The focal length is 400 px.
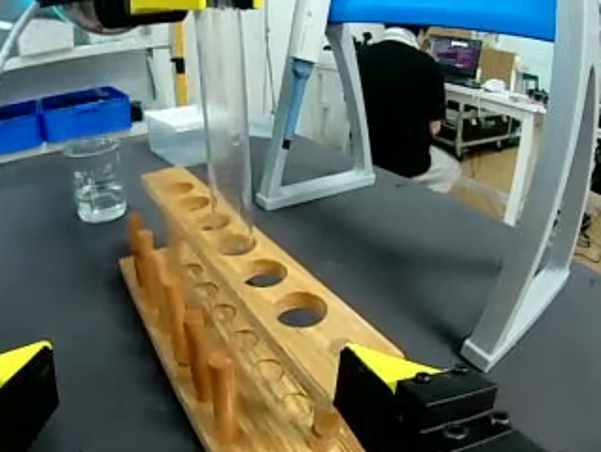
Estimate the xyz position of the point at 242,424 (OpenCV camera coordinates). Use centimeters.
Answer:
(-2.4, 10.2, 18.5)

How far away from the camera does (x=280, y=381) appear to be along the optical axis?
0.702 ft

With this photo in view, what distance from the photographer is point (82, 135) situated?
1.551m

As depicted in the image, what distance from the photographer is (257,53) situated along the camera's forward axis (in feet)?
8.276

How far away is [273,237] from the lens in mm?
388

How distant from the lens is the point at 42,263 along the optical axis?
318 mm

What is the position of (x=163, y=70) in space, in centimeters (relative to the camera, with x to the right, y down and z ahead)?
(-78.4, -93.0, 214.5)

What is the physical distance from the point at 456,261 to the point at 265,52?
253.2 cm

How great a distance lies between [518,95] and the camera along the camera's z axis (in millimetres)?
1604

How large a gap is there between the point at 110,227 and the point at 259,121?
369mm

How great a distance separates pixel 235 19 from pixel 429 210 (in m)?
0.359

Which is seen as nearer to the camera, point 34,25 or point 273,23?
point 34,25

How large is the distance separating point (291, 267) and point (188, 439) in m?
0.108

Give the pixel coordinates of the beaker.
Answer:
(91, 180)

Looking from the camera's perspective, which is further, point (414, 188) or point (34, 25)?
point (34, 25)

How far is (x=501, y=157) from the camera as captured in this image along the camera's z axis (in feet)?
10.787

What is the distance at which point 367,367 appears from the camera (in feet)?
0.323

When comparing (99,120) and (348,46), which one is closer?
(348,46)
